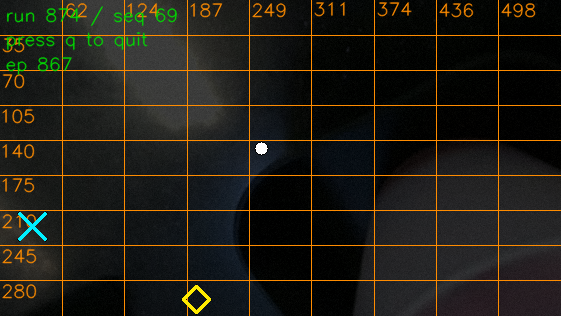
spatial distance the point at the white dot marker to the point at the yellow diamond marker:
6.2 cm
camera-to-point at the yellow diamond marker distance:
17.9 cm
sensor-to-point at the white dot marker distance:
15.9 cm
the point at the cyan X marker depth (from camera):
17.4 cm
